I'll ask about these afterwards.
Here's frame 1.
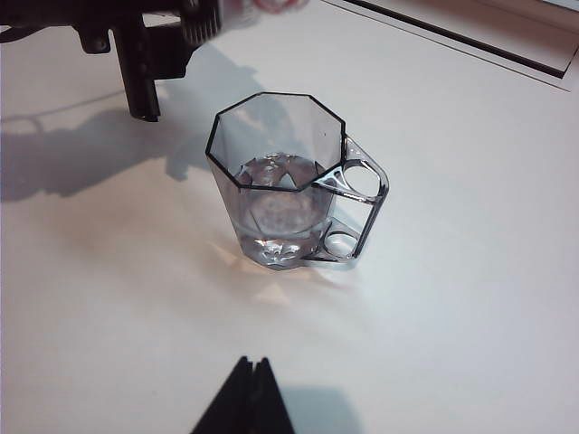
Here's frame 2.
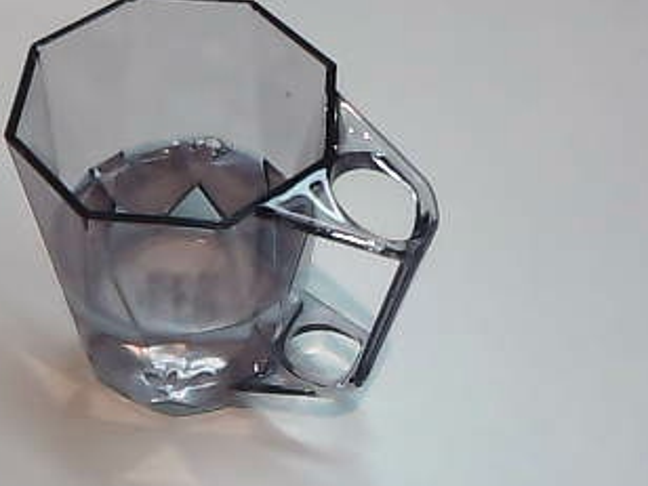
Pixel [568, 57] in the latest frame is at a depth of 15.9 inches.
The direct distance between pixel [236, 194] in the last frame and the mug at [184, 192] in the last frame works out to 0.6 inches.
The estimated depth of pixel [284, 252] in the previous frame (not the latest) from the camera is 10.8 inches.
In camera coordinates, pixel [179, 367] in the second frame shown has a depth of 10.4 inches.
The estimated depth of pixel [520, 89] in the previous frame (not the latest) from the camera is 16.3 inches.
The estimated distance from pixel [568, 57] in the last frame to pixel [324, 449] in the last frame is 8.0 inches.
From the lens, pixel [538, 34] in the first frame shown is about 18.3 inches away.
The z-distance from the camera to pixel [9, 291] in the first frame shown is 11.2 inches.
